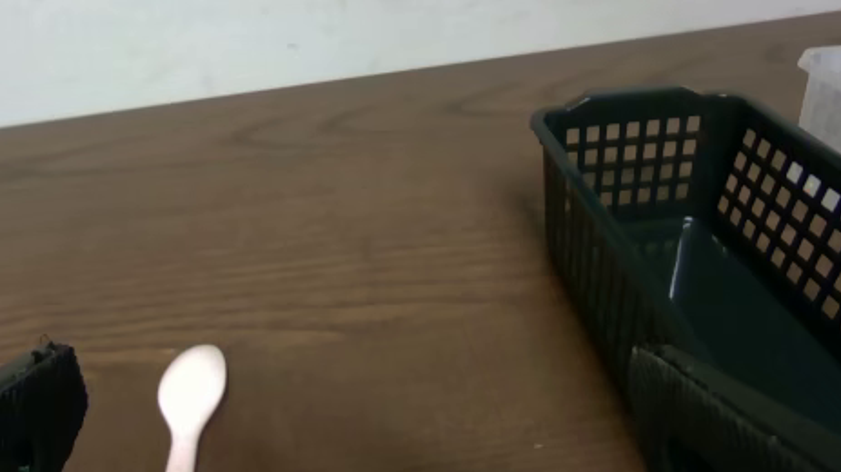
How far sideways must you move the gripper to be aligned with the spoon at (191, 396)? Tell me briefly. Roughly 7.7 centimeters to the left for the spoon at (191, 396).
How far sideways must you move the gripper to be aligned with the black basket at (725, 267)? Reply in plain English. Roughly 21.6 centimeters to the right for the black basket at (725, 267).
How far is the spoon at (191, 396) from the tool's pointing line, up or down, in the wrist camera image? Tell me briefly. Moving 15.5 centimeters down aligns it.
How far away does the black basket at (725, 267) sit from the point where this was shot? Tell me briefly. Roughly 33.5 centimeters from the viewpoint.
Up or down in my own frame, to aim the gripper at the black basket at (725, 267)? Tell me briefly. Move the gripper down.
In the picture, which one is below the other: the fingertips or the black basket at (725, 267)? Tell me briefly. In the picture, the fingertips are below the black basket at (725, 267).
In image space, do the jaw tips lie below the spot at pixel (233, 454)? No.
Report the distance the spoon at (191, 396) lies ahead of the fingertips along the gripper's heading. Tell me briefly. 13.8 centimeters from the fingertips.
